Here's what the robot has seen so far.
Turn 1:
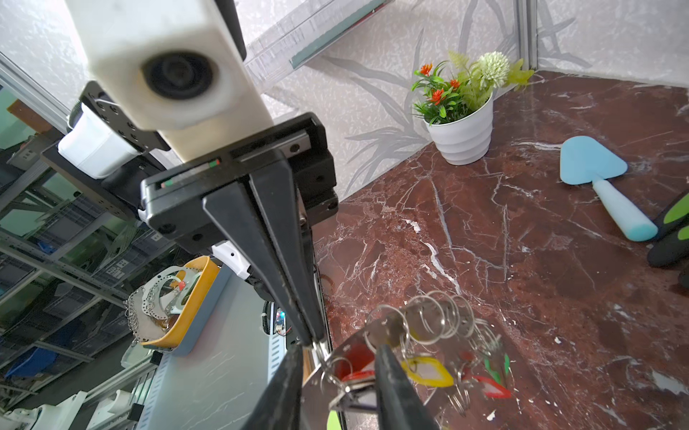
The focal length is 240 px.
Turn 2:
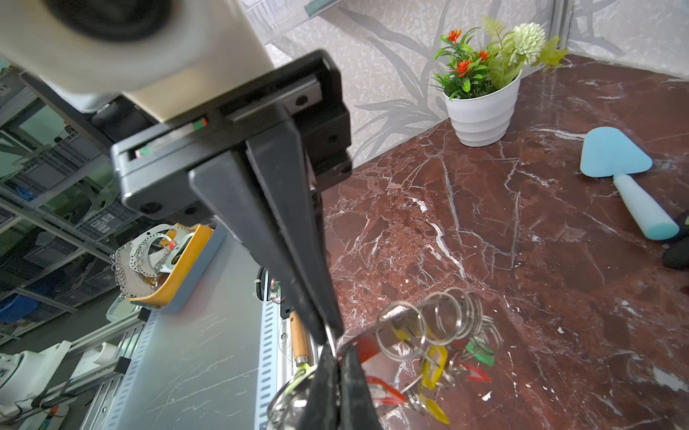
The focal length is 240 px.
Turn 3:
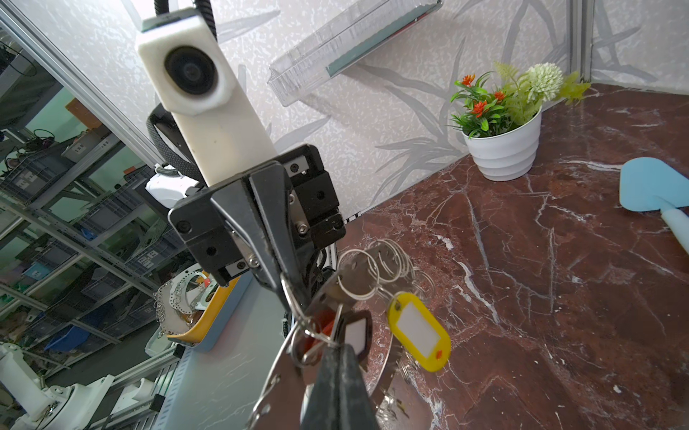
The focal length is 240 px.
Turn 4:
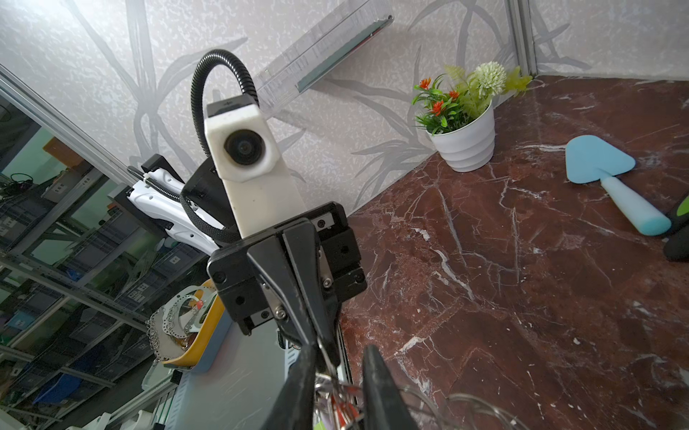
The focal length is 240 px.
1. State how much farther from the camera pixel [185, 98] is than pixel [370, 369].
20.1 in more distance.
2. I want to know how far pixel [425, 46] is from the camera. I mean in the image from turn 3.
Approximately 22.4 in.
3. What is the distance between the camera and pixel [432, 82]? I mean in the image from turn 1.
Roughly 18.8 in from the viewpoint.
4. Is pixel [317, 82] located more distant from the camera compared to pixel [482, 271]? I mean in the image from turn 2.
No.
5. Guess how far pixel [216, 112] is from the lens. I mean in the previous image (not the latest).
5.4 in, roughly.
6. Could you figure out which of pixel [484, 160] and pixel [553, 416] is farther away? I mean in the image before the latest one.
That's pixel [484, 160].
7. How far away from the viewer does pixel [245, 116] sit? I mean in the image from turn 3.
It's roughly 5.7 in from the lens.
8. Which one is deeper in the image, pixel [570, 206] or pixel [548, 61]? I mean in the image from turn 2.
I'd go with pixel [548, 61].
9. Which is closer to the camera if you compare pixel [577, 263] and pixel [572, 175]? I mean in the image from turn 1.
That would be pixel [577, 263].
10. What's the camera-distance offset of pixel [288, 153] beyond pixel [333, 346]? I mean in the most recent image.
About 23.3 in further away.
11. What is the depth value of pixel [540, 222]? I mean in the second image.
It's about 14.5 in away.
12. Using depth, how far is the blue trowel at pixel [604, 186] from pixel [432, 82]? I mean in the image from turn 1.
Around 12.3 in, point to point.
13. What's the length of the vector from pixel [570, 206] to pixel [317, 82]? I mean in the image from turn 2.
Somewhere around 17.5 in.
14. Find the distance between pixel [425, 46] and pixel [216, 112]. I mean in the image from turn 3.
About 23.8 in.
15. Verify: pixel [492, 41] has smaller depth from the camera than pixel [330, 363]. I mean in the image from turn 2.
No.
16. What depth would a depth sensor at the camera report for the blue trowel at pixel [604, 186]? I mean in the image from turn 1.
About 13.7 in from the camera.
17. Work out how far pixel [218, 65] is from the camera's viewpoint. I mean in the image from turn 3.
Estimated at 4.6 in.
